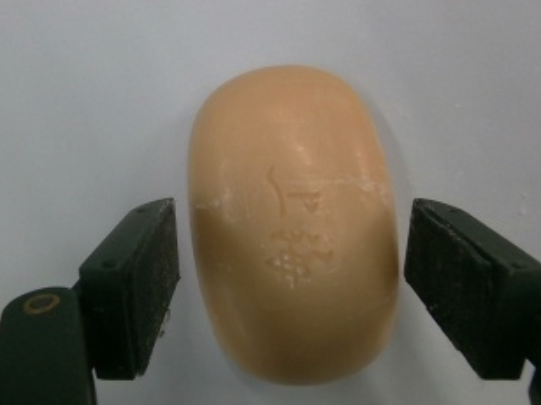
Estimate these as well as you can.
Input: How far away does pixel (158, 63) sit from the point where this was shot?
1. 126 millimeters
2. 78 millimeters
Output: 1.
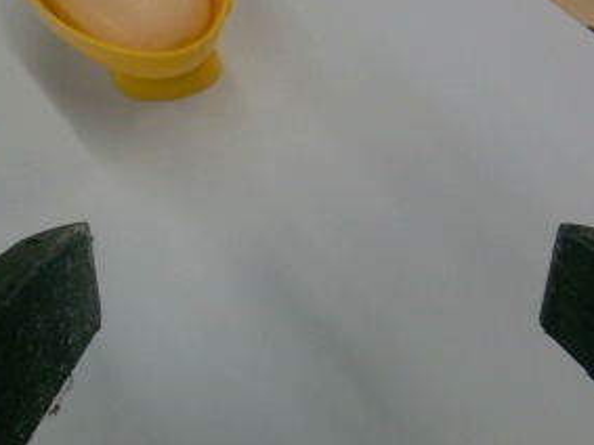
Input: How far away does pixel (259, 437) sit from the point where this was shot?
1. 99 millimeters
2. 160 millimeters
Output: 2.
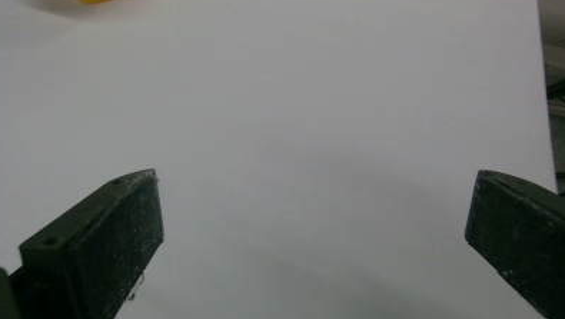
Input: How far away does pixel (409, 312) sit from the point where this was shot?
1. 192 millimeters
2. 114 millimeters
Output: 2.
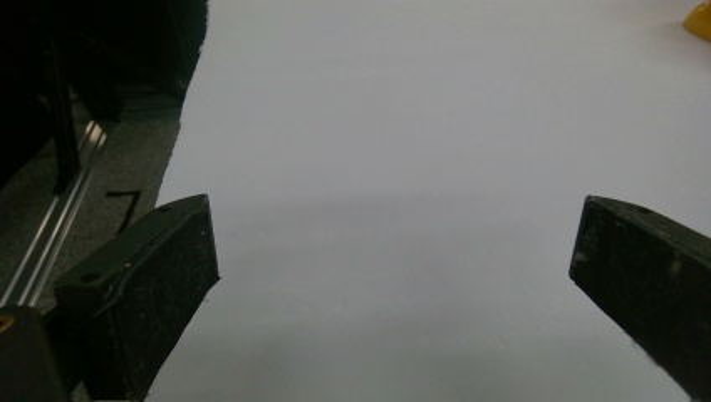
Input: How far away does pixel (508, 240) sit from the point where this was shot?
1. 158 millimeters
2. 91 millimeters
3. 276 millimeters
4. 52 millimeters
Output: 1.
